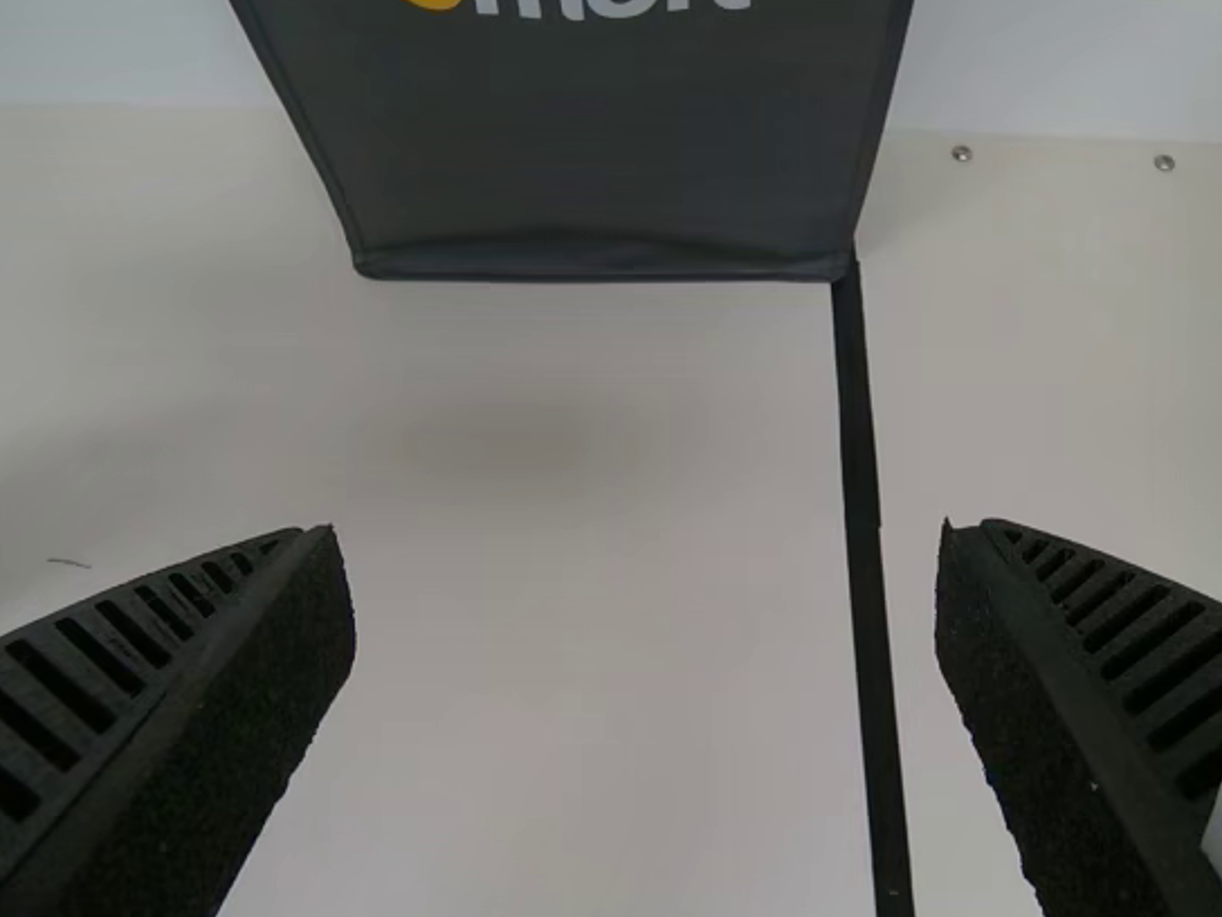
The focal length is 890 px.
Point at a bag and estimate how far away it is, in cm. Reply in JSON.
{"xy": [513, 115], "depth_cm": 41.5}
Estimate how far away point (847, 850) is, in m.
0.404
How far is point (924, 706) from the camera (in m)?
0.434
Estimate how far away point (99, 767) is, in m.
0.071
